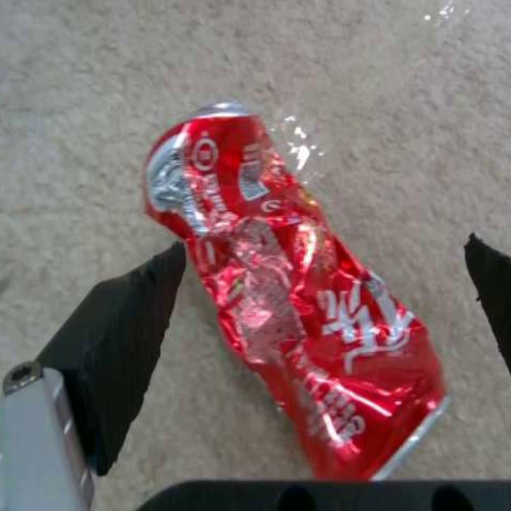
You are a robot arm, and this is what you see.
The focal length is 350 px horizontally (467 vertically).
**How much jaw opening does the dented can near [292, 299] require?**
6.1 centimeters

